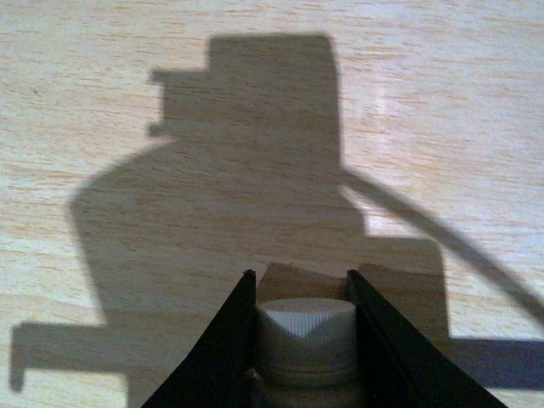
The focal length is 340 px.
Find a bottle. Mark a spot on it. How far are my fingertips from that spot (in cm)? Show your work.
Where the fingertips would meet: pixel (298, 284), depth ~ 10.0 cm
Bottle: pixel (307, 342), depth ~ 8.0 cm
Forward = object depth - fingertip depth = 8.0 - 10.0 = -2.0 cm
Right of the fingertips ~ 0.0 cm
Down from the fingertips ~ 0.9 cm
Straight-line distance = sqrt(forward**2 + right**2 + down**2) = sqrt((-2.0)**2 + 0.0**2 + 0.9**2) = 2.2 cm
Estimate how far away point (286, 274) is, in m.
0.108
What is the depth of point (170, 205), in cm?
11.5
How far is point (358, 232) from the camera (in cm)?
10.7
